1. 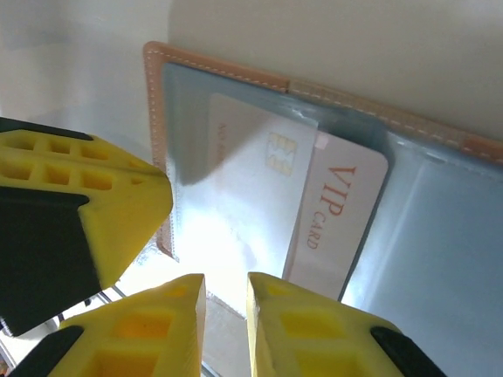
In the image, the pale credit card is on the right.
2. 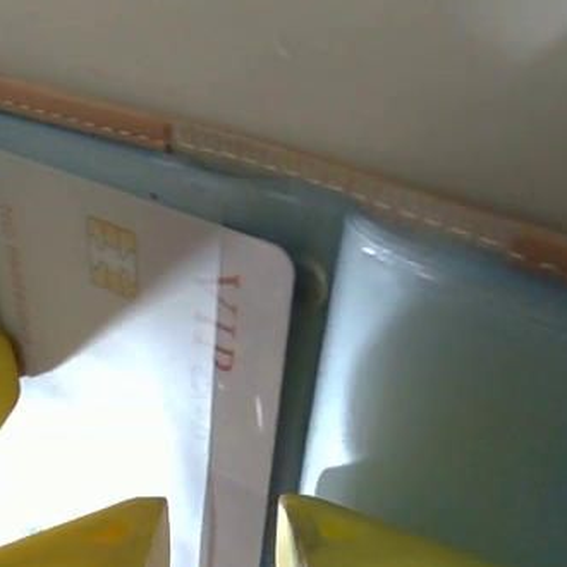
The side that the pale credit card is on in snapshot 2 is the left.
